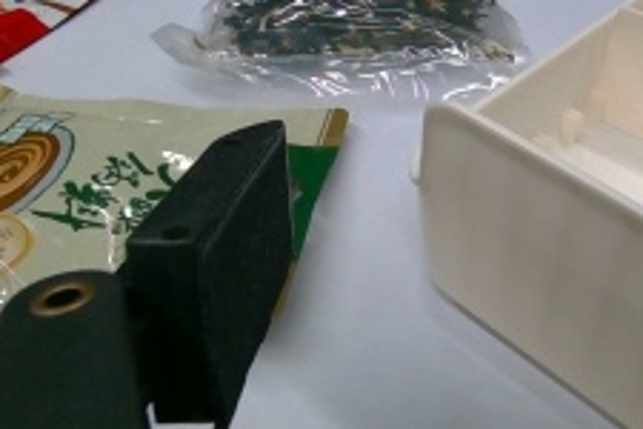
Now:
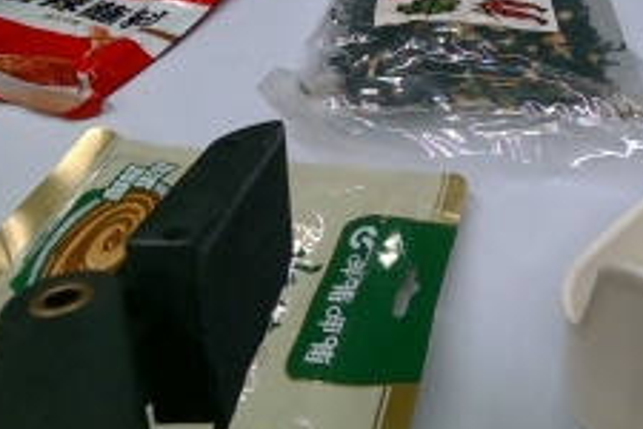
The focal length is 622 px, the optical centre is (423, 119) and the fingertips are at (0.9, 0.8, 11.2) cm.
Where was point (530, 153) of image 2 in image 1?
[406, 89]
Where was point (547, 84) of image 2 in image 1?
[423, 32]
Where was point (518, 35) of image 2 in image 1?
out of view
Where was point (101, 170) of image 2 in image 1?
out of view
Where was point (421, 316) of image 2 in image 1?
[301, 217]
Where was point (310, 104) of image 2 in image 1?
[204, 56]
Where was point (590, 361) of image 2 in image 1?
[435, 217]
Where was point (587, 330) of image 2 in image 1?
[427, 180]
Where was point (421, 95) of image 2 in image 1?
[308, 45]
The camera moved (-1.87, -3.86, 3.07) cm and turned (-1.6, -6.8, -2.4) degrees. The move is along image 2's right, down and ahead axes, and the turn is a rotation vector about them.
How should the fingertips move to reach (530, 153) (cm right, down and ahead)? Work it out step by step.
Match in image 1: (406, 89)
Lens distortion: small
With the camera's turn undone = (406, 89) rotated by (1.6, 6.8, 2.4) degrees = (482, 72)
Parallax in y = 72 - 153 = -81 px
Pixels from centre = 72 - 119 = -47 px
Depth = (focal length * move down - pixels from centre * move ahead) / parallax = (622 * (-3.86) - (-47) * 3.07) / (-81) = (-2400.92 - (-144.29)) / (-81) = -2256.63 / (-81) = 27.9 cm
Right of the camera = (x - centre x) * depth / focal length = (530 - 423) * 27.9 / 622 = 4.8 cm
Down from the camera = (y - centre y) * depth / focal length = (153 - 119) * 27.9 / 622 = 1.5 cm
Offset = (right, down, depth) - fingertips = (4.8, 1.5, 27.9) - (0.9, 0.8, 11.2) = (3.9, 0.7, 16.7) cm
Between the fingers? no
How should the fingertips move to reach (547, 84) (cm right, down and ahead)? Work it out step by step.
Match in image 1: (423, 32)
Lens distortion: small
With the camera's turn undone = (423, 32) rotated by (1.6, 6.8, 2.4) degrees = (501, 15)
Parallax in y = 15 - 84 = -69 px
Pixels from centre = 15 - 119 = -104 px
Depth = (focal length * move down - pixels from centre * move ahead) / parallax = (622 * (-3.86) - (-104) * 3.07) / (-69) = (-2400.92 - (-319.28)) / (-69) = -2081.64 / (-69) = 30.2 cm
Right of the camera = (x - centre x) * depth / focal length = (547 - 423) * 30.2 / 622 = 6.0 cm
Down from the camera = (y - centre y) * depth / focal length = (84 - 119) * 30.2 / 622 = -1.7 cm
Offset = (right, down, depth) - fingertips = (6.0, -1.7, 30.2) - (0.9, 0.8, 11.2) = (5.1, -2.5, 19.0) cm
Between the fingers? no
